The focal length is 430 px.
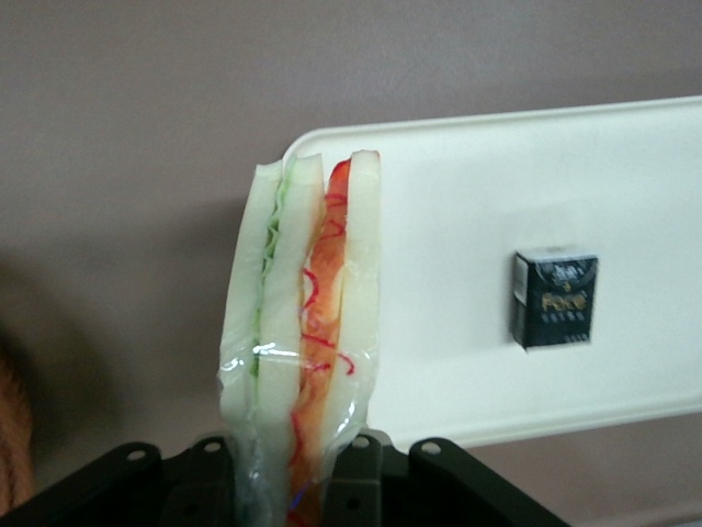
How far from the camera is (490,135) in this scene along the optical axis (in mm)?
300

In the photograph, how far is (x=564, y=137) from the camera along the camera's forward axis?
0.306 m

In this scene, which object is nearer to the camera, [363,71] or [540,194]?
[363,71]

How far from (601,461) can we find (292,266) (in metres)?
0.408

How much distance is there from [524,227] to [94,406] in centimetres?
36.0

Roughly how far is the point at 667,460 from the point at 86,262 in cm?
53.4

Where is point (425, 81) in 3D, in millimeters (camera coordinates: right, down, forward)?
(48, -127, 287)

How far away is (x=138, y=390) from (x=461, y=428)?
268mm

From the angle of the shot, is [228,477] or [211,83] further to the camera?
[211,83]

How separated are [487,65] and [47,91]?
0.286m

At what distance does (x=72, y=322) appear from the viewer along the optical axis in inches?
12.20

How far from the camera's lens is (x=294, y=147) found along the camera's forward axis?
28.7cm

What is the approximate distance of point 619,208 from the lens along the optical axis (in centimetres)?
32.5

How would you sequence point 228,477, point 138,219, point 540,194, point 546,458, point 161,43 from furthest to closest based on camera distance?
point 546,458 → point 540,194 → point 138,219 → point 161,43 → point 228,477

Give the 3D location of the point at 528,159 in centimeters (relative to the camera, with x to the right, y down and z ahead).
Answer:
(12.6, -7.9, 30.7)

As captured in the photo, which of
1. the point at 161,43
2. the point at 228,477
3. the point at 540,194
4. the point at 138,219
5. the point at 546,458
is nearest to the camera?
the point at 228,477

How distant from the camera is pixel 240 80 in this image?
275mm

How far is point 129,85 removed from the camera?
10.62 inches

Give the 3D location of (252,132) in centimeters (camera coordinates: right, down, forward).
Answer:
(-6.8, -9.2, 28.5)

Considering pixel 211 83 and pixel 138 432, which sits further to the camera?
pixel 138 432

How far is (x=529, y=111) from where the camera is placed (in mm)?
298

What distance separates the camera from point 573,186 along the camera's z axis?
317 millimetres

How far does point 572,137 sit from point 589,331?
145 mm
